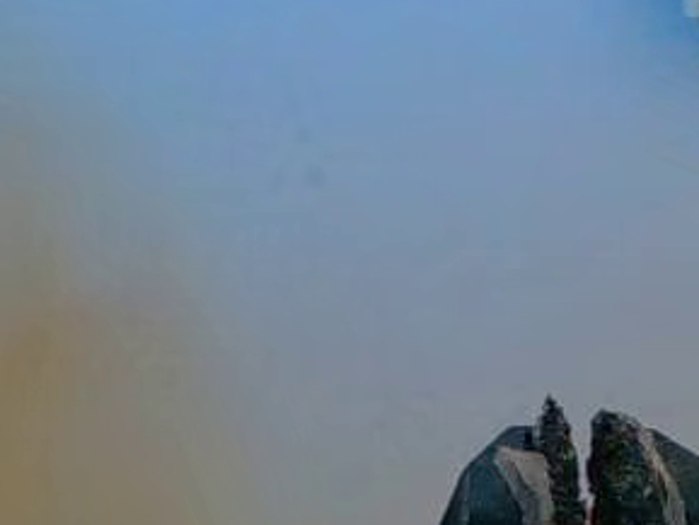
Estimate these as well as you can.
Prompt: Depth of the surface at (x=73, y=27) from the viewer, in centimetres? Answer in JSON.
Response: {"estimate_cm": 34.1}

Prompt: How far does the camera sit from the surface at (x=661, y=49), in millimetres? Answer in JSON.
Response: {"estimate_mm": 306}

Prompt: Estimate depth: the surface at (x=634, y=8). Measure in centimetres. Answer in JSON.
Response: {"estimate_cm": 30.3}

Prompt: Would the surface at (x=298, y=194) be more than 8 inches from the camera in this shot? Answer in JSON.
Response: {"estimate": true}

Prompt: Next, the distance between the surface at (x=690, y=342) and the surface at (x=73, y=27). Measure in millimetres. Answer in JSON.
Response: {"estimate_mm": 236}

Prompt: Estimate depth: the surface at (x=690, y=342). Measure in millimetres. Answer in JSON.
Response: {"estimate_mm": 341}

